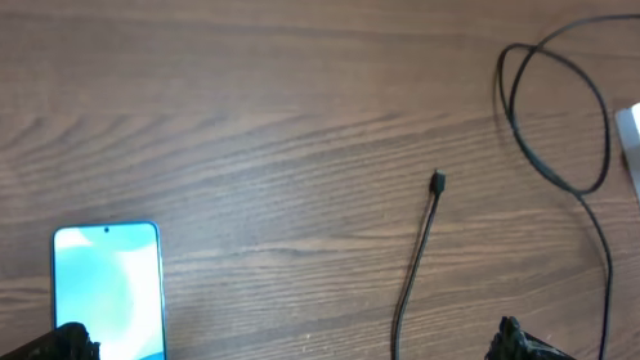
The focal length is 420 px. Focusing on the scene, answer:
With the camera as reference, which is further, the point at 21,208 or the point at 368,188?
the point at 368,188

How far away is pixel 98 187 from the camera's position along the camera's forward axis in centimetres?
32.2

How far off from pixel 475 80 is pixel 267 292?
1.149 feet

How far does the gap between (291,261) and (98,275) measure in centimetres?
15.7

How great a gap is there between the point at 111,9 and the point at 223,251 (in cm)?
23.1

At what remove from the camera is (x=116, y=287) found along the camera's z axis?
30.3 cm

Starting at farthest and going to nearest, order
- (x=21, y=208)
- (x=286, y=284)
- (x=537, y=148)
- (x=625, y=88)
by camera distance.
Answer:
(x=625, y=88), (x=537, y=148), (x=286, y=284), (x=21, y=208)

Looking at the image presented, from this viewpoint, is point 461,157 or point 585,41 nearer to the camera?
point 461,157

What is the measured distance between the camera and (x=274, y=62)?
1.345 feet

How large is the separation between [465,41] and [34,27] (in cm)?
44.9

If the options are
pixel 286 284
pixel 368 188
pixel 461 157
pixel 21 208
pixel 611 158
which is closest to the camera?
pixel 21 208

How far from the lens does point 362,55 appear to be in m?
0.452

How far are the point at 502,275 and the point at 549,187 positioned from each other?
0.136 meters

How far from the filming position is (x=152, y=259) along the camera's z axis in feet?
1.038

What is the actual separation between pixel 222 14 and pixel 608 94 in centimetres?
53.5

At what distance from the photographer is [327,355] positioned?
0.364 meters

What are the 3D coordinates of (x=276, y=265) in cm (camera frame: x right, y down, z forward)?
(-3.9, 7.5, 36.4)

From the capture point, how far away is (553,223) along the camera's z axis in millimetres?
508

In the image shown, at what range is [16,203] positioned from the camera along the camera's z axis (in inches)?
11.68

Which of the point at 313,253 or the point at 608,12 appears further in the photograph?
the point at 608,12

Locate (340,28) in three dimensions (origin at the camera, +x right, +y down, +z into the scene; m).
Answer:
(0.021, -0.159, 0.450)

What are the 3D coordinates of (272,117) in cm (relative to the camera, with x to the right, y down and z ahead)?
(-4.5, -5.8, 39.5)

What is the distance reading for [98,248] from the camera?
0.997 ft
